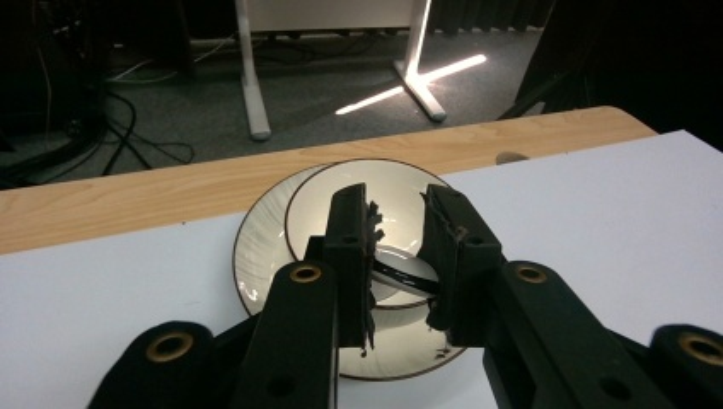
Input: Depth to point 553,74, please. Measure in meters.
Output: 1.340
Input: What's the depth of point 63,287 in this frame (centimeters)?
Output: 24.9
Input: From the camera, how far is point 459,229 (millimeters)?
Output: 83
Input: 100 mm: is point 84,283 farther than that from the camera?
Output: Yes.
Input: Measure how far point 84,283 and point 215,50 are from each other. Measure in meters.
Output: 1.873
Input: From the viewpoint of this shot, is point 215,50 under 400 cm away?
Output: Yes.
